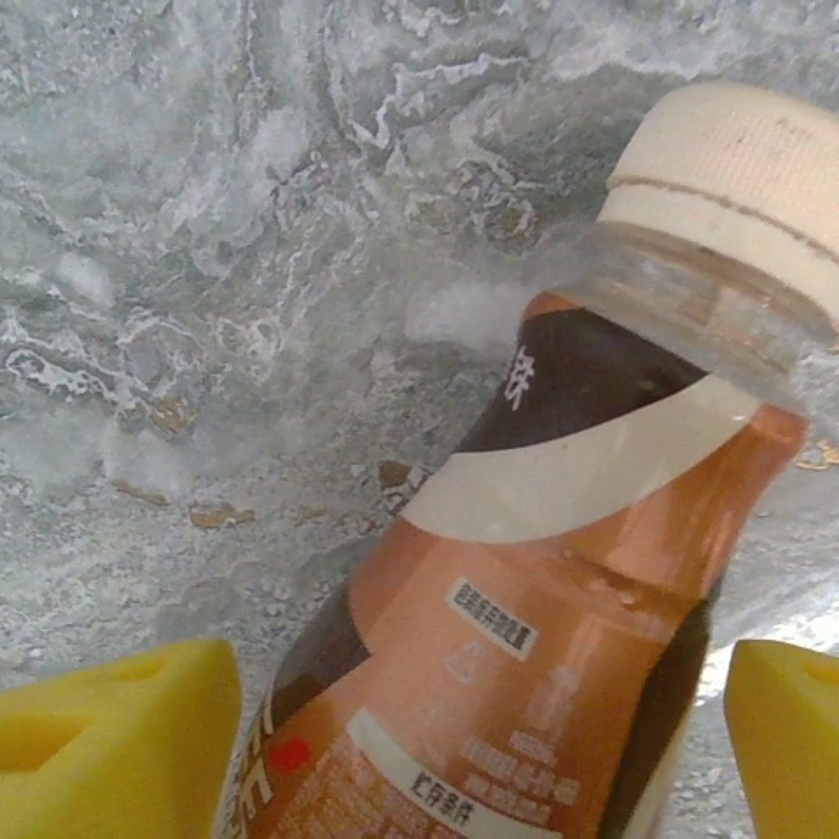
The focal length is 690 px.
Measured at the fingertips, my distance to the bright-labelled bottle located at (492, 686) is 2.1 centimeters.
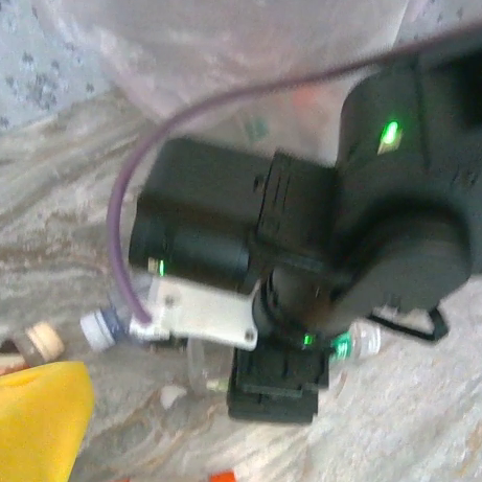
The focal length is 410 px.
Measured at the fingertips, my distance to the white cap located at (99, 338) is 29.3 centimeters.
